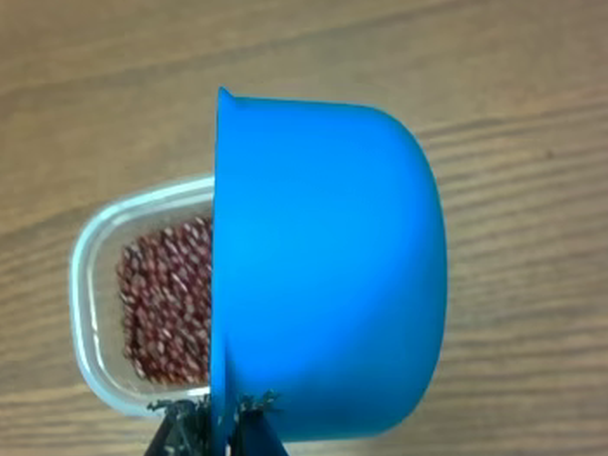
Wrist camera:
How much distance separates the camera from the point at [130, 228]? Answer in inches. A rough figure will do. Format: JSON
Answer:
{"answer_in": 12}
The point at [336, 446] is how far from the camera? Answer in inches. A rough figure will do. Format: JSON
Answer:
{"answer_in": 13}
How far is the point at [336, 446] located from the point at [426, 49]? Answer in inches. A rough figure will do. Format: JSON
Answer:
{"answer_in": 10}
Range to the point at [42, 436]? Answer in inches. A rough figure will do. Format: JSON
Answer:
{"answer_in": 13}
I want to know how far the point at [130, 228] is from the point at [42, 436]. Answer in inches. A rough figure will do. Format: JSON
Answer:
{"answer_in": 6}
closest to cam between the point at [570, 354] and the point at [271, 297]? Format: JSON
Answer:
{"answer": "point at [271, 297]"}
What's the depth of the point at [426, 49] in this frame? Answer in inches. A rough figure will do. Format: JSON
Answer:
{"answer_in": 15}
